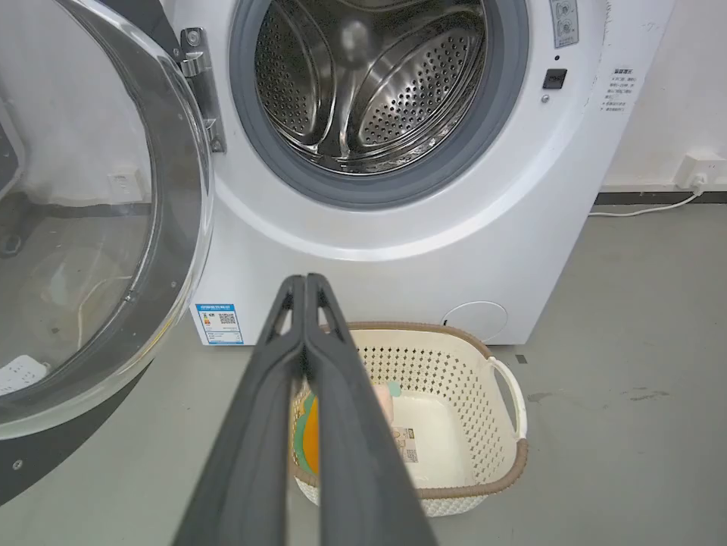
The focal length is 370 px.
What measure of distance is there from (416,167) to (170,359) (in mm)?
577

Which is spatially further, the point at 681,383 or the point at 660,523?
the point at 681,383

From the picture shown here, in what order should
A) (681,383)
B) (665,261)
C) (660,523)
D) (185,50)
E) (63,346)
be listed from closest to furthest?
(63,346), (185,50), (660,523), (681,383), (665,261)

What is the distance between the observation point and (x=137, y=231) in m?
0.30

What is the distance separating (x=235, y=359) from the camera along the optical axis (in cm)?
69.3

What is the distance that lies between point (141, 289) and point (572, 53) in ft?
1.67

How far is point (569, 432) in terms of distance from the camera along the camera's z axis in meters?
0.63

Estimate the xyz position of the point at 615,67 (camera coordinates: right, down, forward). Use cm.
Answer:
(27.2, -22.2, 41.8)

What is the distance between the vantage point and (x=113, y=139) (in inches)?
10.01

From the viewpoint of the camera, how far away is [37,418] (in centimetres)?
20.3

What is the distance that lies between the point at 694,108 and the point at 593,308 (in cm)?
63.9

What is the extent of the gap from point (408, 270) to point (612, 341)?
1.581 feet

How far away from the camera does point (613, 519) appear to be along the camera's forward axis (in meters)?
0.53

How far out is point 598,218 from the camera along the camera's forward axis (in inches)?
44.45

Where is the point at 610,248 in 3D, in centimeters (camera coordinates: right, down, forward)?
(63.0, -6.4, 101.9)

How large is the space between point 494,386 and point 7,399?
0.52 meters

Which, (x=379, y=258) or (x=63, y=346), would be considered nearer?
(x=63, y=346)

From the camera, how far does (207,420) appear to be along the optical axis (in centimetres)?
59.7

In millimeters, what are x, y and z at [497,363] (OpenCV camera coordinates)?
(175, 121, 519)

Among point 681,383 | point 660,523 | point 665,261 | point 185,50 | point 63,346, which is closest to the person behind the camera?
point 63,346

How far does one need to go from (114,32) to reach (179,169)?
0.11 meters

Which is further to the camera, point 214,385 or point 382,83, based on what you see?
point 382,83

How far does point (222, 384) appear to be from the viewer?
65.1 cm
